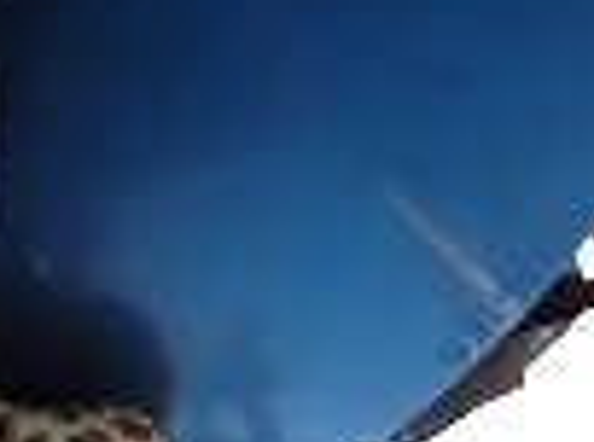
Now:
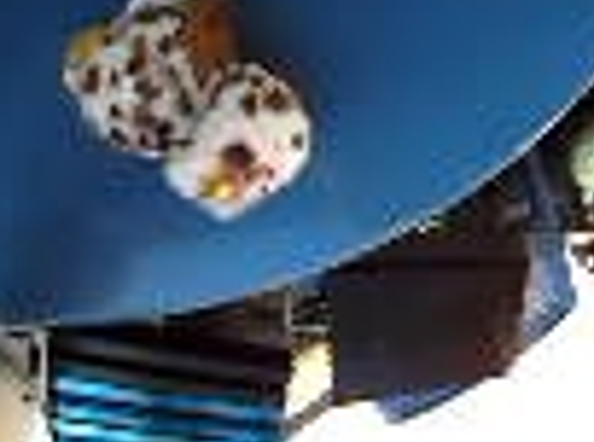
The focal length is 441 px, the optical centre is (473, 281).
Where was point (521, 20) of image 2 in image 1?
[515, 103]
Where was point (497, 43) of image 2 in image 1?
[472, 162]
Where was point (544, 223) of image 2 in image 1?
hidden
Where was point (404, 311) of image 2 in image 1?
hidden
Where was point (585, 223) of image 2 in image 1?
out of view
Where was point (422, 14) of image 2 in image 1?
[306, 161]
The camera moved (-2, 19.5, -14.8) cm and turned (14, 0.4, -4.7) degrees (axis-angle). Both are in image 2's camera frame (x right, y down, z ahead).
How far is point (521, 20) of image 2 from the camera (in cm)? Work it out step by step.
Same point in image 1: (515, 103)
Lens distortion: too large to triangulate
Depth ≈ 34.2 cm
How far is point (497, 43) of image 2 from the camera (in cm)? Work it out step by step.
Same point in image 1: (472, 162)
Lens distortion: too large to triangulate
Depth ≈ 34.2 cm
